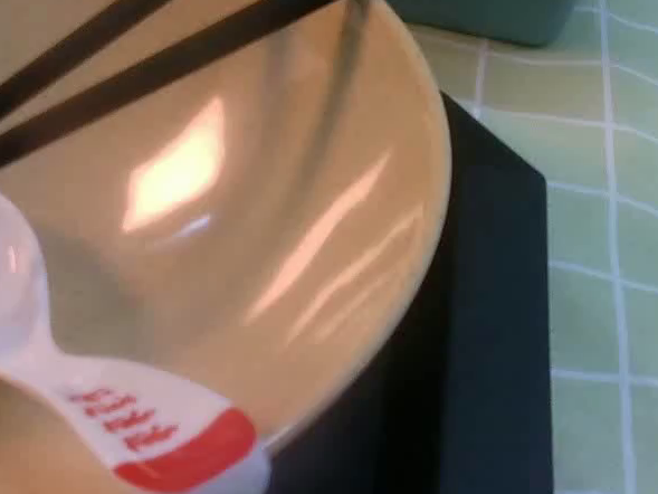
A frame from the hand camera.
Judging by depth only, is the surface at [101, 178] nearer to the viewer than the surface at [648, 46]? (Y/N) Y
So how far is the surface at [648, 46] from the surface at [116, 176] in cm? 20.1 cm
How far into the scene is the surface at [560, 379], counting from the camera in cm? 24.9 cm
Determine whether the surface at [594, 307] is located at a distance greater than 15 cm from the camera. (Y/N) Y
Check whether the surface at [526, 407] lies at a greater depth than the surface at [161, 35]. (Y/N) N
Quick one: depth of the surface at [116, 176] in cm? 25.9 cm
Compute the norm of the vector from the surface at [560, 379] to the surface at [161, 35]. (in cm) 12.7 cm
